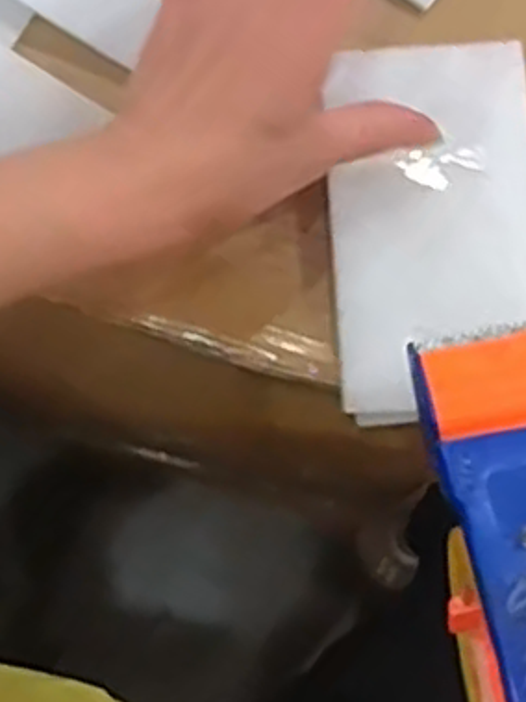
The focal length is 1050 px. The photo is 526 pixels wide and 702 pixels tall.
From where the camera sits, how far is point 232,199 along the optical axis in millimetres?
335

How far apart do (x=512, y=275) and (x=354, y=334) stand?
62 mm

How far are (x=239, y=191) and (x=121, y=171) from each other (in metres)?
0.039

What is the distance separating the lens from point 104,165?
322mm

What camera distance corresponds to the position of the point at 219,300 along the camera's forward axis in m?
0.394

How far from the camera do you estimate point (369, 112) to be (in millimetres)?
357

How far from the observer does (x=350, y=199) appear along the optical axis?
1.277 feet

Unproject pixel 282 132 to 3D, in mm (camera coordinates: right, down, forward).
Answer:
(6, -72, 339)

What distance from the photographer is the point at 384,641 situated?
1.782 ft

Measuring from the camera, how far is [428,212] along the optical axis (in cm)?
38.9

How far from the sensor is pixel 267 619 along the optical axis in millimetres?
905

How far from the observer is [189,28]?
34.2 centimetres

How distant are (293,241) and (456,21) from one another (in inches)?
4.66

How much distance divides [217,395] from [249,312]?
5.0 cm

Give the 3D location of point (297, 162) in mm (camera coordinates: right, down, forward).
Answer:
(11, -63, 346)

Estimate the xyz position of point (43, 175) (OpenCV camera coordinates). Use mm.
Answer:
(-67, -54, 318)

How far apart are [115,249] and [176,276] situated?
0.251 feet
